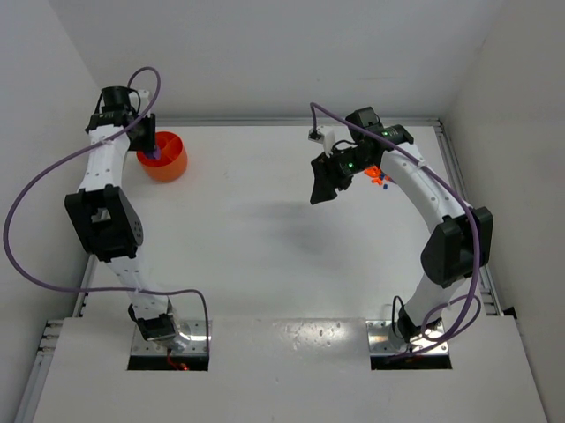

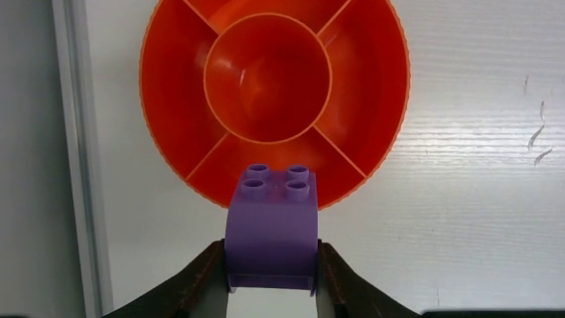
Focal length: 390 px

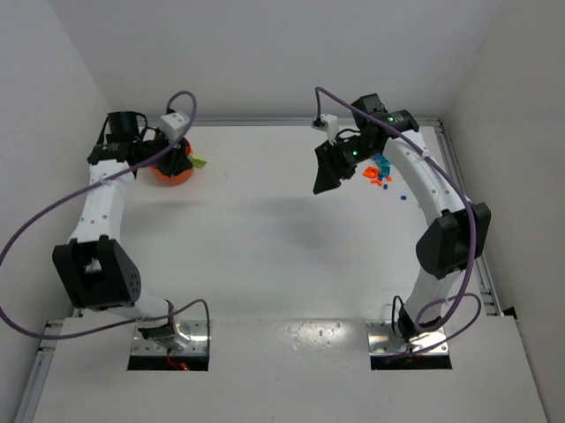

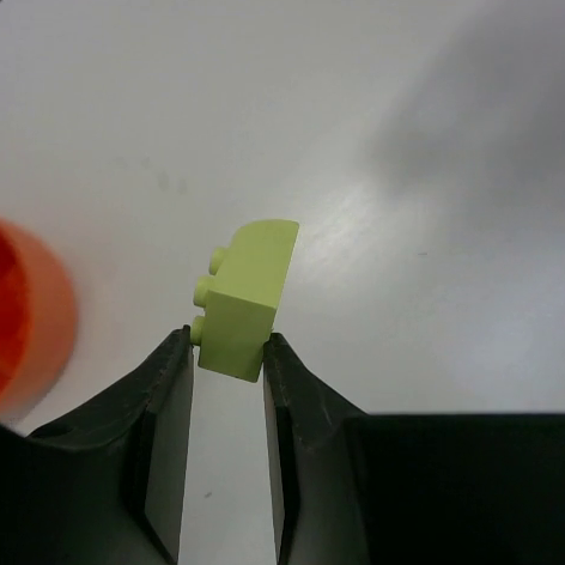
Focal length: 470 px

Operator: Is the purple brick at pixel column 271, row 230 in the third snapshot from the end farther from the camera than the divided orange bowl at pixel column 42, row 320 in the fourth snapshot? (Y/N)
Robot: N.
